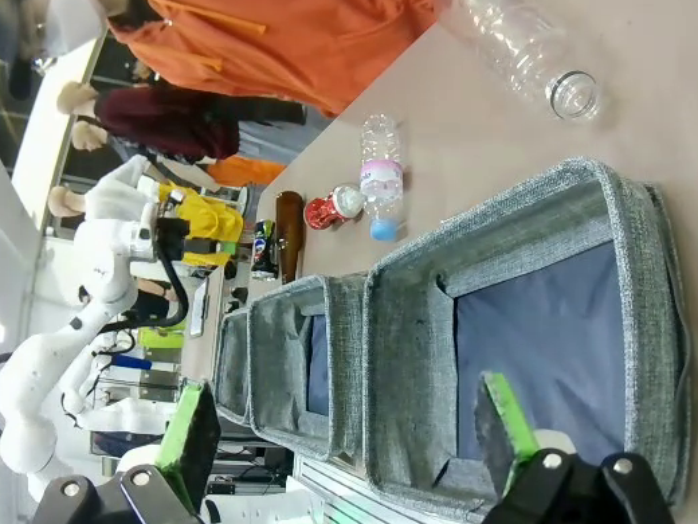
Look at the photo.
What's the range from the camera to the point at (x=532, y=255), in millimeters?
384mm
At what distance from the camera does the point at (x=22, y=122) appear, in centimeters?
459.9cm
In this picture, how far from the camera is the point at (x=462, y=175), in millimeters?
508mm
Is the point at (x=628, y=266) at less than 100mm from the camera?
No
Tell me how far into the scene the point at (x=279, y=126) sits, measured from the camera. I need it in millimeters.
2138mm
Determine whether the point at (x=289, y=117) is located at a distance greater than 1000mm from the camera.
Yes
